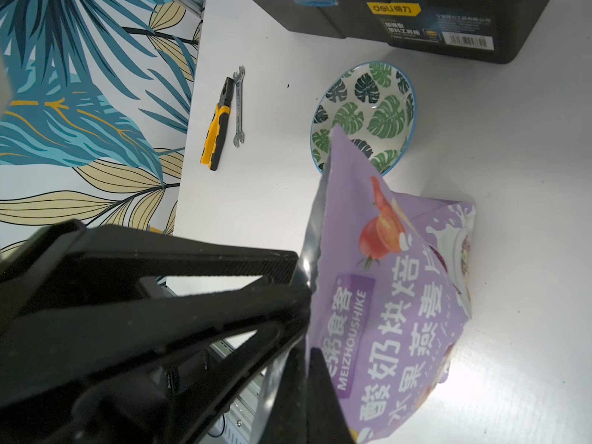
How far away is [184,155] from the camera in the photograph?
0.638 m

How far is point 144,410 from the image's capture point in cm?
8.1

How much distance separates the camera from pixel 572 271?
0.190m

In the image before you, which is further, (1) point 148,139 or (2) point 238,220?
(1) point 148,139

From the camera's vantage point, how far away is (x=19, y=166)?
505 mm

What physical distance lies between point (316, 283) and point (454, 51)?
0.882 ft

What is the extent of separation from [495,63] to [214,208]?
487 millimetres

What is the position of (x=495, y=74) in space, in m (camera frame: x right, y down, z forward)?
(0.188, -0.130, 0.226)

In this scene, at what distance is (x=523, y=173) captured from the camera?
21.1cm

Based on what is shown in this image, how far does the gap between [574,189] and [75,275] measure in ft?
1.038

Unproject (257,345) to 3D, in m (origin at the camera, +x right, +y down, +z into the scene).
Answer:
(-0.014, 0.041, 0.090)

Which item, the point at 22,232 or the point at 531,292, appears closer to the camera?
the point at 531,292

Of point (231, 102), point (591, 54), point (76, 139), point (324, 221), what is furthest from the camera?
point (76, 139)

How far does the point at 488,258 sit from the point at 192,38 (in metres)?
0.826

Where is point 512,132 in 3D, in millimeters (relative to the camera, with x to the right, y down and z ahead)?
(195, -76, 217)

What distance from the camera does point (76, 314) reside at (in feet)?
0.218

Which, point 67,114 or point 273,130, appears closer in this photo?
point 273,130

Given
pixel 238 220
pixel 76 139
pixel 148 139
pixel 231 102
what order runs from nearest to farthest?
1. pixel 238 220
2. pixel 231 102
3. pixel 76 139
4. pixel 148 139

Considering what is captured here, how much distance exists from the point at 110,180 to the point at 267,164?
17.00 inches

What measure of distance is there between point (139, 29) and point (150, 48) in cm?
3.8

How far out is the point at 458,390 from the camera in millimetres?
237

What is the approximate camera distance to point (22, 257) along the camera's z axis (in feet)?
0.301

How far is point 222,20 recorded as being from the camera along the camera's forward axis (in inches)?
21.89
